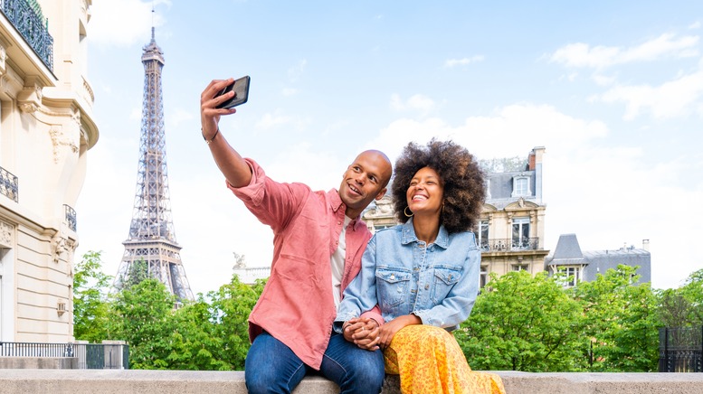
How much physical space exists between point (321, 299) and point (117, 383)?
4.01 feet

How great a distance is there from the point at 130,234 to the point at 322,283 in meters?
65.3

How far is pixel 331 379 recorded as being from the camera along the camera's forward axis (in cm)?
343

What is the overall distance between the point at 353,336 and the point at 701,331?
34.7 feet

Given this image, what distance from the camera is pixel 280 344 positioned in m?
3.29

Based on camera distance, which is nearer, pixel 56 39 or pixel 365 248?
pixel 365 248

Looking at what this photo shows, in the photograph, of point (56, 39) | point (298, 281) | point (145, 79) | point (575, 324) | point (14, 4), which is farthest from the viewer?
point (145, 79)

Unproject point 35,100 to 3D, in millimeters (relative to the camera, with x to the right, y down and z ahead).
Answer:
(-7115, -2171, 14810)

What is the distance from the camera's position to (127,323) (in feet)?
94.9

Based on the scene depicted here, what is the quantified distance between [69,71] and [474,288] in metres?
16.7

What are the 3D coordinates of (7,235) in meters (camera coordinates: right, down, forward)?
(-7.18, 0.80, 13.73)

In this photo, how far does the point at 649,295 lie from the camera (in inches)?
1047

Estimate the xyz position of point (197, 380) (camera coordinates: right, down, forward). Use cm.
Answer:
(-82, 98, 351)

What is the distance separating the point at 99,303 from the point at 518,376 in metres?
30.8

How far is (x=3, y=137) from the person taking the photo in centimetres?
1436

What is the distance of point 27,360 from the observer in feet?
32.0

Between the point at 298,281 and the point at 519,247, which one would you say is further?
the point at 519,247

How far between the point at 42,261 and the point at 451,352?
15.1 meters

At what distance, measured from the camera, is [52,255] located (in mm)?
16224

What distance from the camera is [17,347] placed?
12.6 metres

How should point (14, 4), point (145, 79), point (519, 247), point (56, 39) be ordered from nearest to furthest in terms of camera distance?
point (14, 4), point (56, 39), point (519, 247), point (145, 79)

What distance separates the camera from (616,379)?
3833 millimetres

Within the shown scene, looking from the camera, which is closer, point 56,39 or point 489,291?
point 56,39
